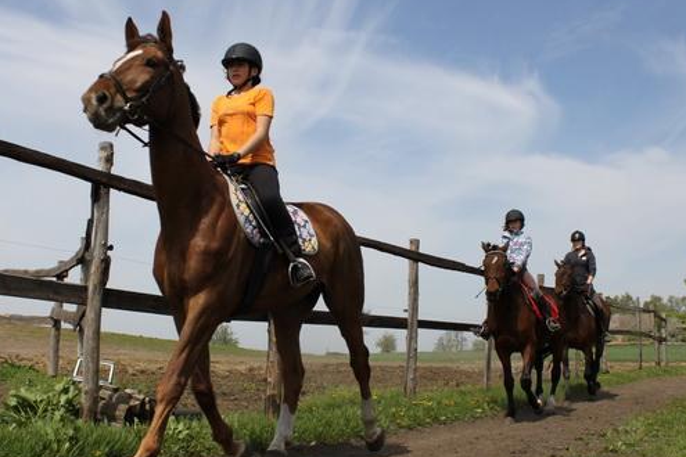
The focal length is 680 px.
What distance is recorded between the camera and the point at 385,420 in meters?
8.66

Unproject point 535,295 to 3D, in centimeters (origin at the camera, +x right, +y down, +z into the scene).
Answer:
(311, 108, 1095)

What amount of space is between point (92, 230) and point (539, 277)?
1411 cm

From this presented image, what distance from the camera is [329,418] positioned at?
776cm

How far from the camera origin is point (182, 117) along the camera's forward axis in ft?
17.2

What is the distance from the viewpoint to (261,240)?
5546 millimetres

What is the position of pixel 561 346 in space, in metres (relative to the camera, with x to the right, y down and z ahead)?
(3.98, 2.15, 12.32)

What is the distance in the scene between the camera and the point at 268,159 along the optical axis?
5938 mm

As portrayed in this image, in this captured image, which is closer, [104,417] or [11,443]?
[11,443]

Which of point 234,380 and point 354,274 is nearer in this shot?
point 354,274

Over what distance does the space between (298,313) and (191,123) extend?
228 centimetres

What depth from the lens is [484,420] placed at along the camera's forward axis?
33.0 ft

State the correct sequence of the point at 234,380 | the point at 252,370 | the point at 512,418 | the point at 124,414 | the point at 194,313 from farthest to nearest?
the point at 252,370 → the point at 234,380 → the point at 512,418 → the point at 124,414 → the point at 194,313

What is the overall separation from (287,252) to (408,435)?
3615 millimetres

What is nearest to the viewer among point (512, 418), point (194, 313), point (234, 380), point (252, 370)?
point (194, 313)

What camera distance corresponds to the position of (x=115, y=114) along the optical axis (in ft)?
14.8

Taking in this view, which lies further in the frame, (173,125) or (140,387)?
(140,387)

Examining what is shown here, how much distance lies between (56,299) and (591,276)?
1133 cm

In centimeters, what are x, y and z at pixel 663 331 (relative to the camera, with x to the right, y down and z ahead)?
(1307, 422, 2770)

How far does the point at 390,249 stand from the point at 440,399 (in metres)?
2.47

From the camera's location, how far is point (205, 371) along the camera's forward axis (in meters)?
5.44

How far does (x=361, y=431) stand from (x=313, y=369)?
13.9 metres

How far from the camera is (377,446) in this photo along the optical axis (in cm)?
684
